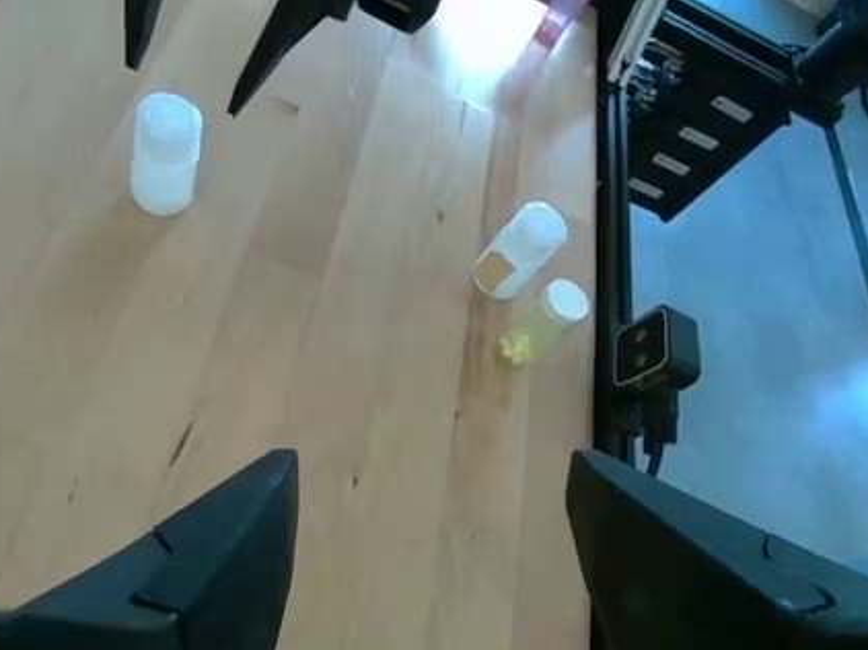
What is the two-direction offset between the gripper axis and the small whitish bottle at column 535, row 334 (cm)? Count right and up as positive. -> 8.6, -5.7
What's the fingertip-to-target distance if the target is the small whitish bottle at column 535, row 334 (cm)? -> 29.7
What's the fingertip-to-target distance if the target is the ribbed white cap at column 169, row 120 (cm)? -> 27.8
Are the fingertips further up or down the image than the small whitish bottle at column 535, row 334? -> down
